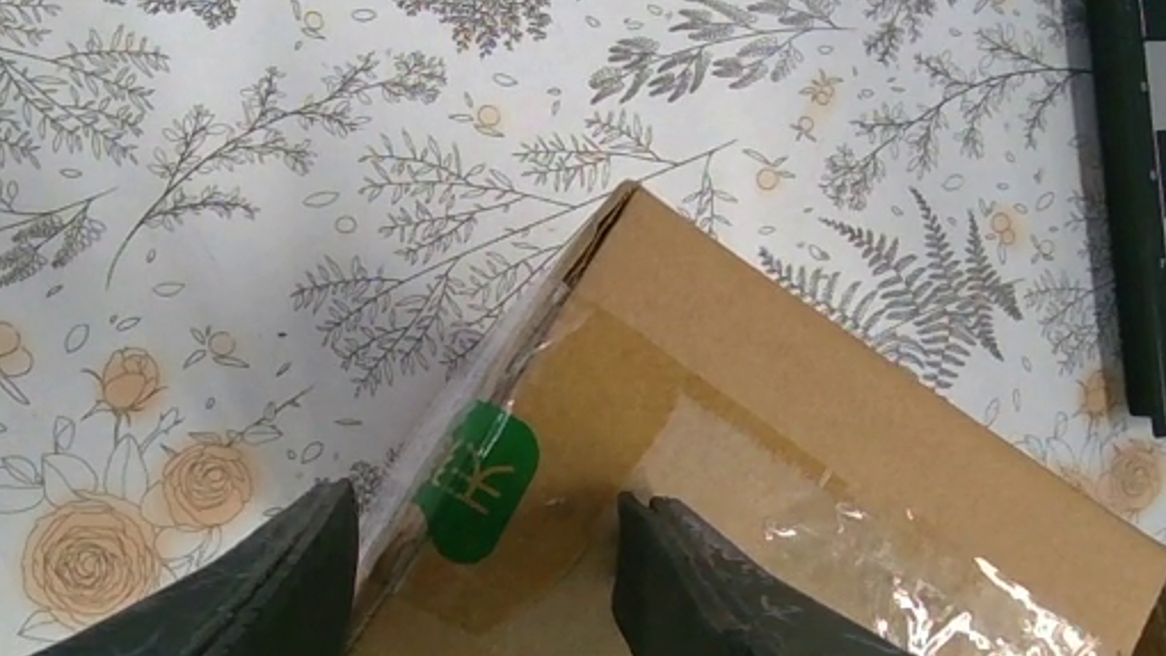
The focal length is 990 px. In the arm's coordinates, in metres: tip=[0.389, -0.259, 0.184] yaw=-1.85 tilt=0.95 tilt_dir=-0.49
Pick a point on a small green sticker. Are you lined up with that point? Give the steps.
Small green sticker: at (467, 499)
Where the gripper would land if lowered straight down: (488, 520)
Offset right in the picture: about -0.004 m
Offset up in the picture: about 0.003 m
Picture right, in the arm's axes = (cos(yaw), sin(yaw)) = (cos(-1.85), sin(-1.85)) = (-0.276, -0.961)
Picture up, in the arm's axes = (-sin(yaw), cos(yaw)) = (0.961, -0.276)
Move = offset right * picture right + offset up * picture up = -0.004 * (-0.276, -0.961) + 0.003 * (0.961, -0.276) = (0.004, 0.003) m
Goal = tip + move = (0.389, -0.259) + (0.004, 0.003) = (0.393, -0.256) m
Distance to move = sqrt(0.004^2 + 0.003^2) = 0.005 m
Lined up (within 0.02 m)? 0.005 < 0.02, so yes
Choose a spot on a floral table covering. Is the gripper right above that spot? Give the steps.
Floral table covering: at (76, 147)
Where the gripper would land if lowered straight down: (488, 520)
Offset right in the picture: about -0.082 m
Offset up in the picture: about 0.100 m
Picture right, in the arm's axes = (cos(yaw), sin(yaw)) = (cos(-1.85), sin(-1.85)) = (-0.276, -0.961)
Picture up, in the arm's axes = (-sin(yaw), cos(yaw)) = (0.961, -0.276)
Move = offset right * picture right + offset up * picture up = -0.082 * (-0.276, -0.961) + 0.100 * (0.961, -0.276) = (0.119, 0.051) m
Goal = tip + move = (0.389, -0.259) + (0.119, 0.051) = (0.508, -0.208) m
Distance to move = sqrt(0.119^2 + 0.051^2) = 0.129 m
Lined up (within 0.02 m)? 0.129 >= 0.02, so no
